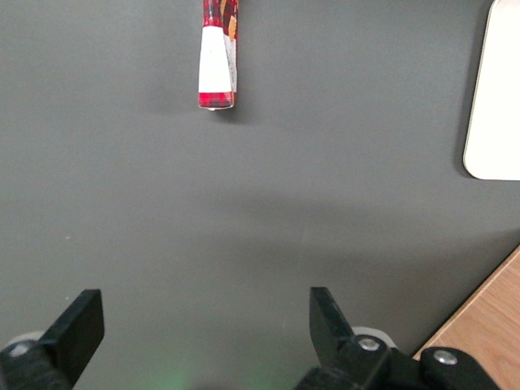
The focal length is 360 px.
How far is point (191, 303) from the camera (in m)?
0.601
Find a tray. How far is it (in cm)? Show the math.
Location: (494, 91)
Opposite edges: (491, 5), (491, 179)
Span in the image = 179 - 5 = 174 px
Actual span ≈ 24.5 cm
Depth = focal length · actual span / span in the image = 360 · 24.5 / 174 = 50.7 cm
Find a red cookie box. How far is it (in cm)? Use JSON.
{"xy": [216, 40], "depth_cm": 40.5}
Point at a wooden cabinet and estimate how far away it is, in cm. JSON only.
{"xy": [483, 324], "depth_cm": 52.6}
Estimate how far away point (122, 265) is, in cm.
58.9
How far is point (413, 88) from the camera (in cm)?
51.1
